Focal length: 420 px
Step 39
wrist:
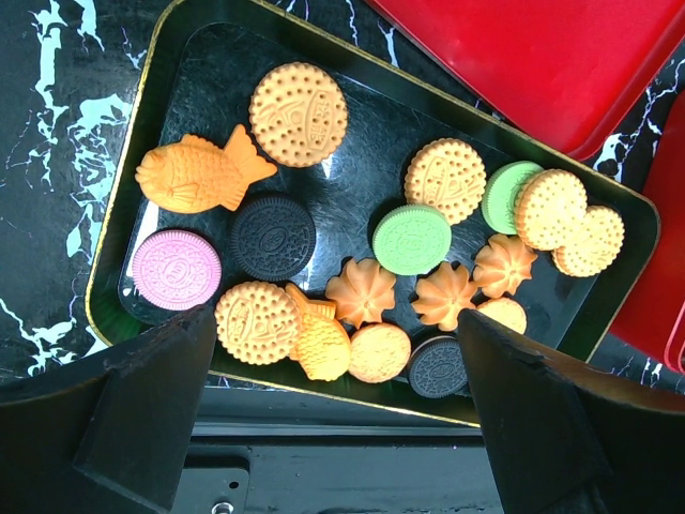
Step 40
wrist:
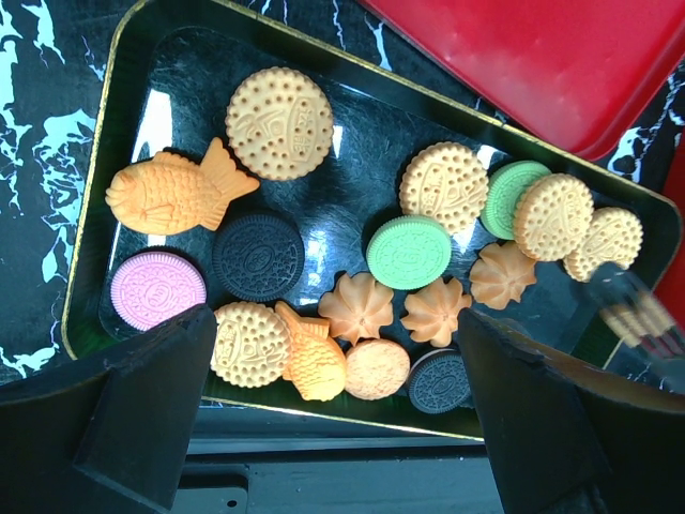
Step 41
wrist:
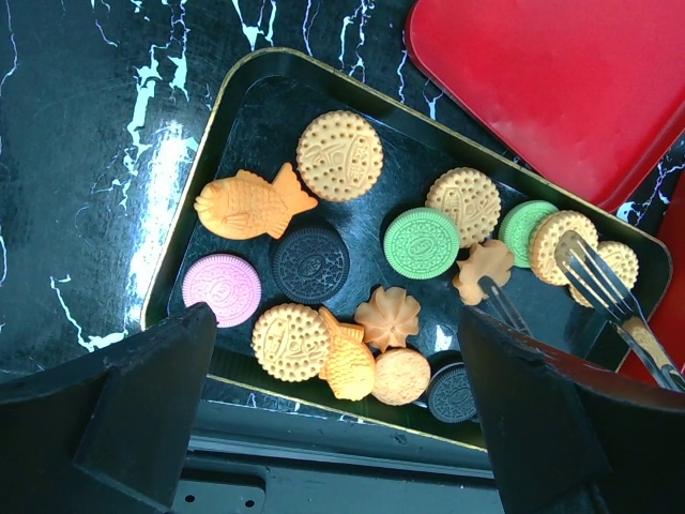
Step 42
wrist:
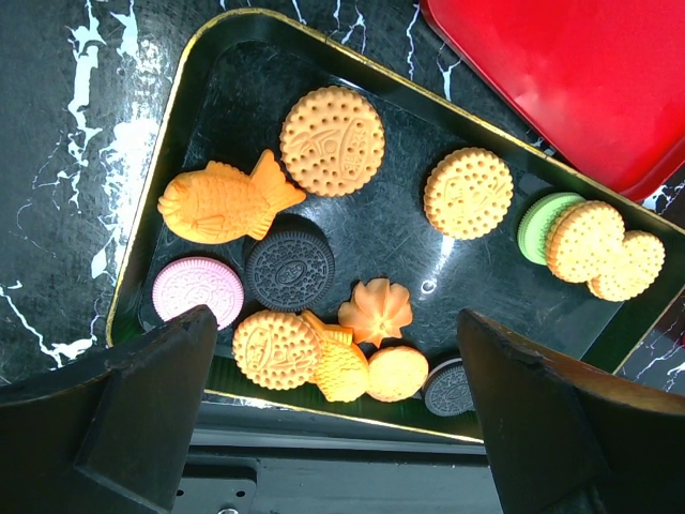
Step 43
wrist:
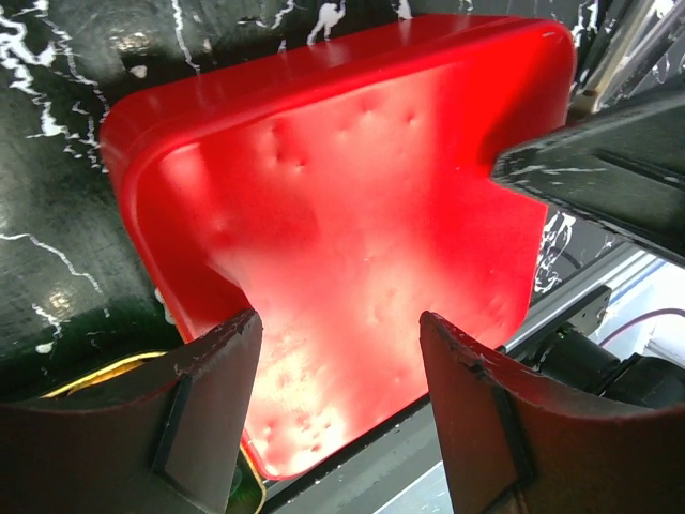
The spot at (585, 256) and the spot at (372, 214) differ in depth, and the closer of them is the spot at (372, 214).
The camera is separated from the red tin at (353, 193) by 14.4 cm.
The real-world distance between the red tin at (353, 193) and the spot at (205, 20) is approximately 8.9 cm.
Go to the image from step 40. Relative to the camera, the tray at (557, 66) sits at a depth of 21.3 cm.
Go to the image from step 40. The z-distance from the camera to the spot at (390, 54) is 19.6 cm.
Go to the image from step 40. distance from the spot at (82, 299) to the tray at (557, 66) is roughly 26.3 cm
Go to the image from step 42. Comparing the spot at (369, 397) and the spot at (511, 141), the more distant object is the spot at (369, 397).
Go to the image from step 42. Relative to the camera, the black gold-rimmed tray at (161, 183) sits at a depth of 18.0 cm.
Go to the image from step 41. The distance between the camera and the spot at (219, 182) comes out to 21.7 cm.
